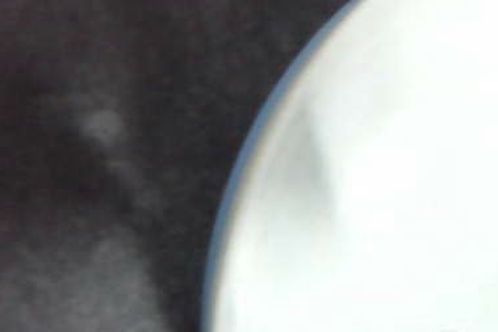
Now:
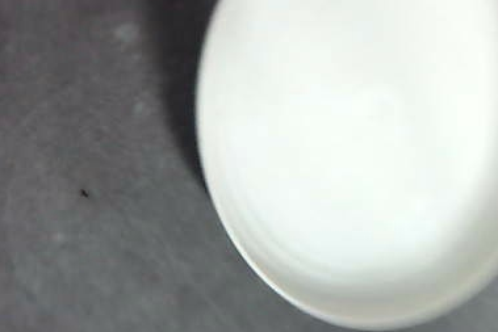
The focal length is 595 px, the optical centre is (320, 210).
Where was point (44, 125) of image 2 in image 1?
out of view
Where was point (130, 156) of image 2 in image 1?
[79, 327]
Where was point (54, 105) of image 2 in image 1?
out of view
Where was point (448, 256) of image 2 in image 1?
out of view
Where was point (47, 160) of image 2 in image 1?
out of view
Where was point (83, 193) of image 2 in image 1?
out of view
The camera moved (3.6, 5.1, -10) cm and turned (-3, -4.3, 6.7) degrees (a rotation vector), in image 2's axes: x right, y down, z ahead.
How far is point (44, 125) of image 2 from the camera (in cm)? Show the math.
In image 1: out of view, so can't triangulate
Depth by eye ≈ 24.2 cm
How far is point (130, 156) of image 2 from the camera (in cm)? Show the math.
In image 1: (79, 327)
Lens distortion: small
Without the rotation = (79, 327) rotated by (3, 4.3, -6.7) degrees = (144, 316)
Shift in y = 316 - 156 = 160 px
Pixels from centre = 316 - 210 = 106 px
Depth = (focal length * move down - pixels from centre * move ahead) / shift = (595 * 5.1 - 106 * (-10)) / 160 = (3034.5 - (-1060)) / 160 = 4094.5 / 160 = 25.6 cm
